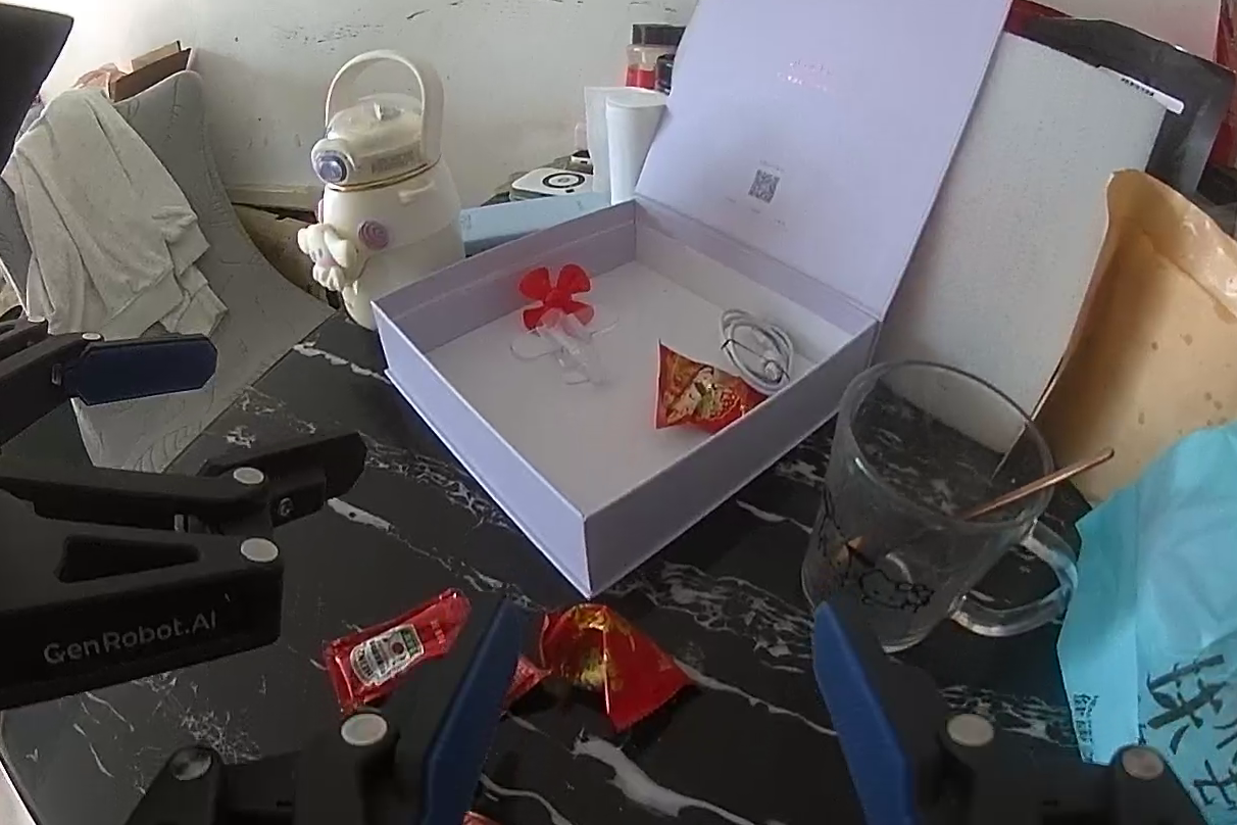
If a fog effect that thickens with distance were added to this image, which of the red snack packet @ (x=591, y=648) or the red flower @ (x=556, y=293) would look more washed out?
the red flower
Would the red snack packet @ (x=591, y=648) need a longer hook than the red flower @ (x=556, y=293) to pull it in to the camera?
no
Scanning the photo from top to bottom, which of the red flower @ (x=556, y=293) or the red snack packet @ (x=591, y=648) would you reach last?
the red snack packet
